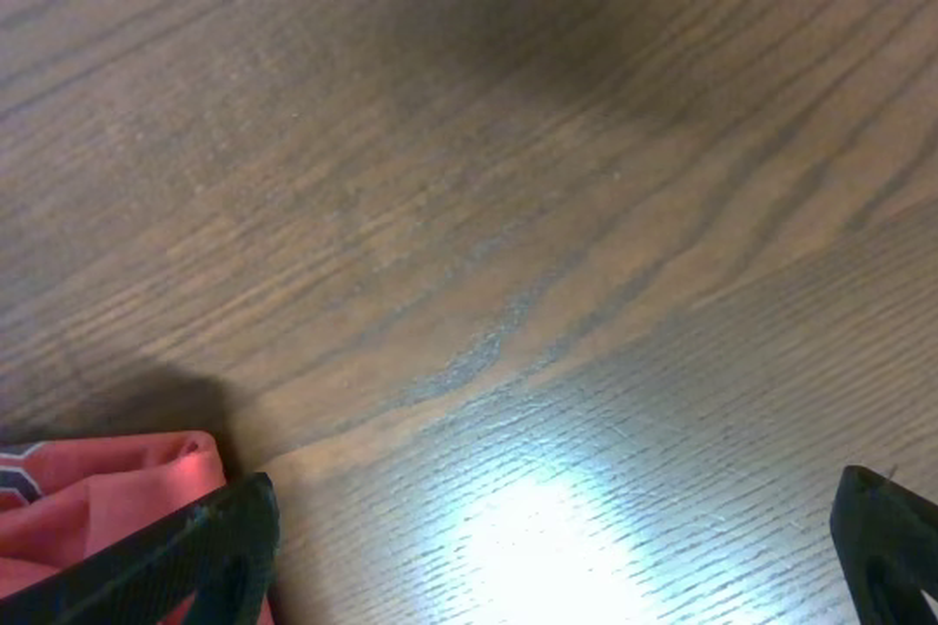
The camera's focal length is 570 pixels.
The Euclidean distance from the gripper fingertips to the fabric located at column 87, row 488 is 9.3 inches.
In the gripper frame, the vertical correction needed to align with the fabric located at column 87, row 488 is 3.6 inches down.
